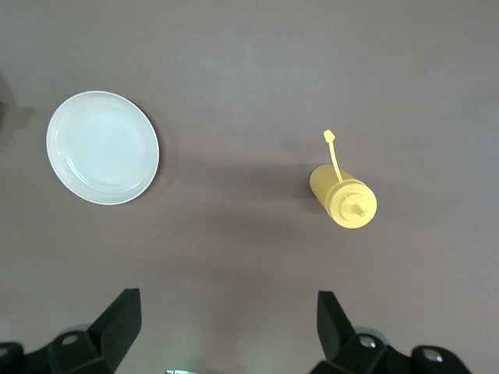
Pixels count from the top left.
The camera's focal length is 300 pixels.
Judging by the image, how wide do you think the plate at pixel column 103, row 148 is, in cm? Tell me briefly.
The plate at pixel column 103, row 148 measures 19.9 centimeters across.
Give the depth of the plate at pixel column 103, row 148 relative to the camera. In cm, please. Tell me briefly.
The camera sees the plate at pixel column 103, row 148 at a depth of 54.2 centimeters.
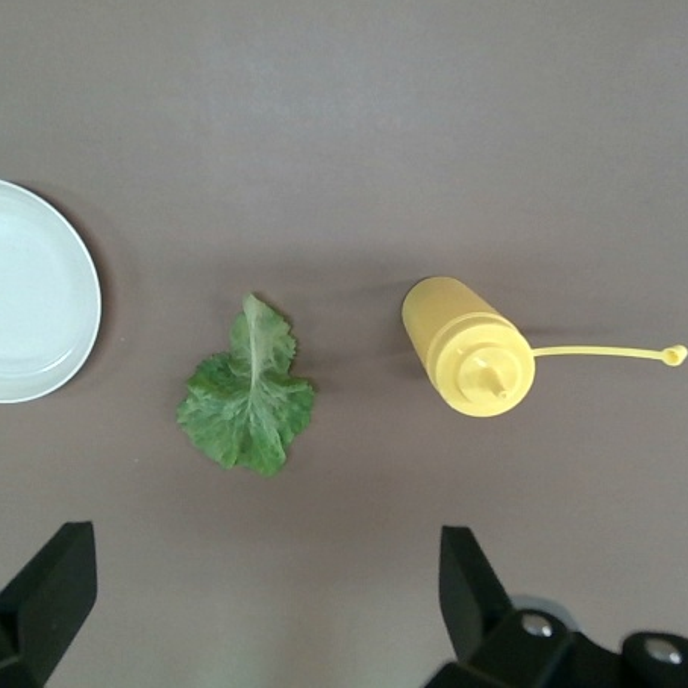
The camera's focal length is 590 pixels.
Judging by the image, how wide do you think the leaf at pixel column 243, row 411 is, in cm? Tell me briefly.
The leaf at pixel column 243, row 411 measures 10.7 centimeters across.
Give the depth of the leaf at pixel column 243, row 411 relative to the camera. In cm, please. Tell me briefly.
The camera sees the leaf at pixel column 243, row 411 at a depth of 53.0 centimeters.
